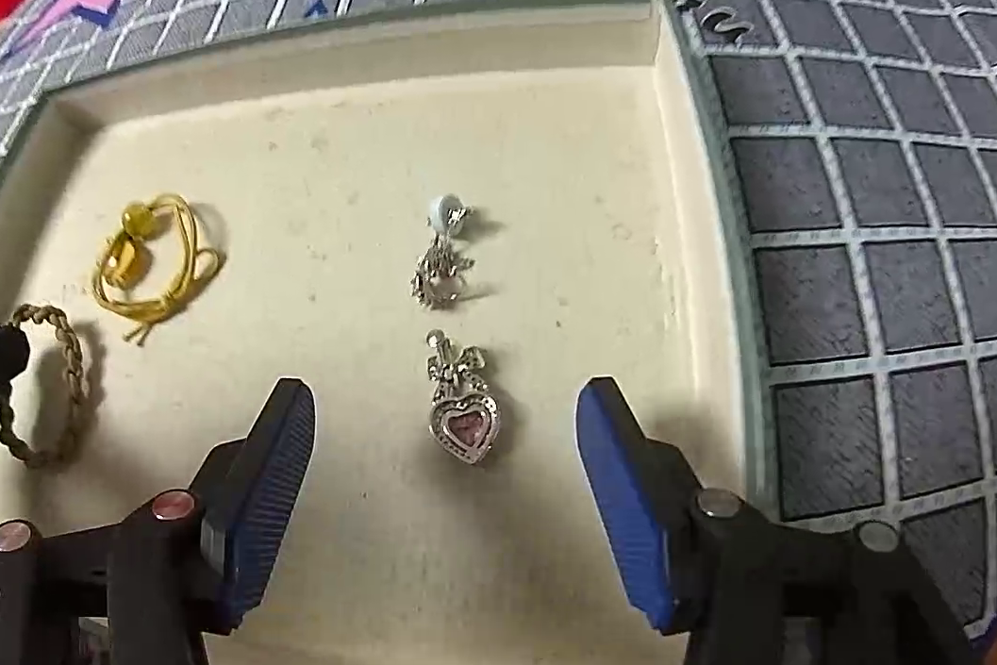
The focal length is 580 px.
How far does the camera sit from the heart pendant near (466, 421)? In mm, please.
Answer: 150mm
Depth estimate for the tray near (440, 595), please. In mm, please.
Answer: 129mm
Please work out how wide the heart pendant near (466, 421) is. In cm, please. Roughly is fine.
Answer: 2cm
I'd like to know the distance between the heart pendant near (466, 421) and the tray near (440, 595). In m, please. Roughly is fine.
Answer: 0.05m
